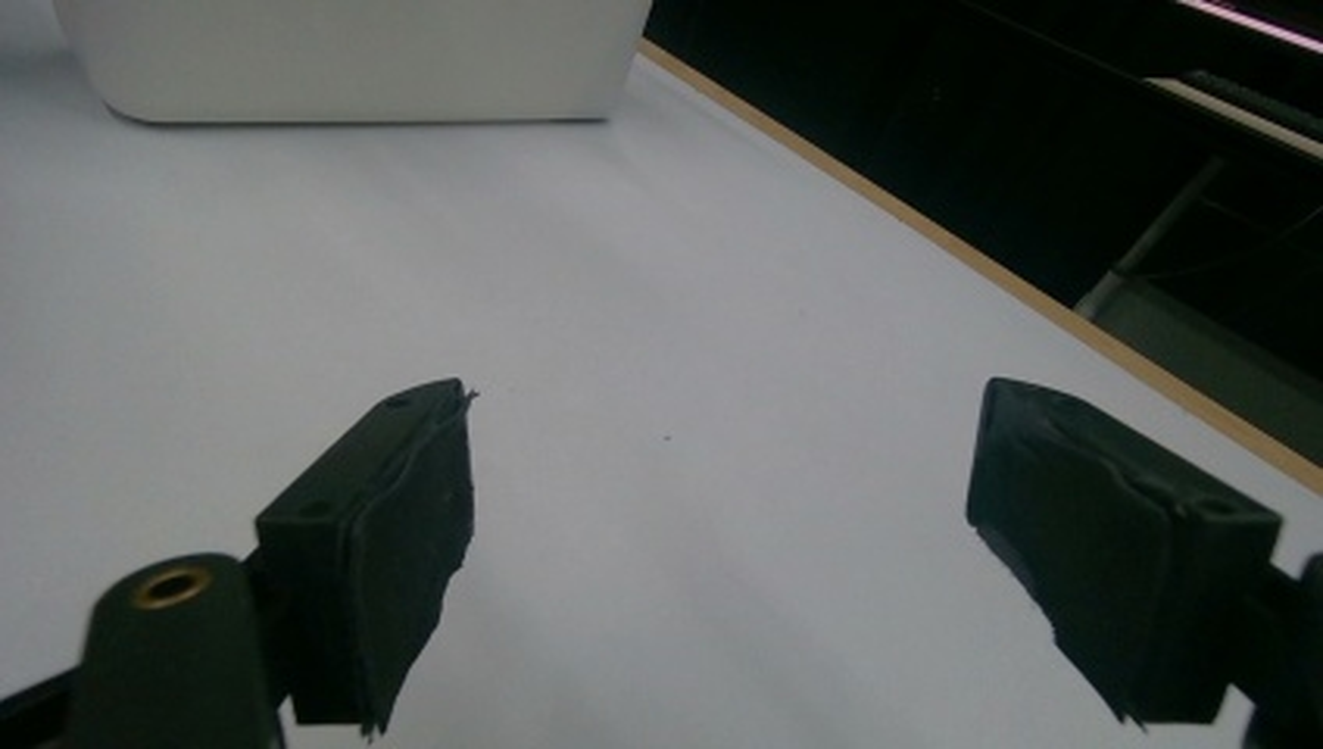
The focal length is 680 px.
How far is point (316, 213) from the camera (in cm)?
26.9
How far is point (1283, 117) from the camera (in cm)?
112.7
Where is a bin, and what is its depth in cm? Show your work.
Position in the image: (360, 63)
Edge pixels: (82, 62), (631, 62)
Size in pixels = 631 - 82 = 549 px
Real size ~ 25.9 cm
Distance from the camera = focal length * real size / size in pixels = 680 * 25.9 / 549 = 32.1 cm
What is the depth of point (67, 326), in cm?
19.5
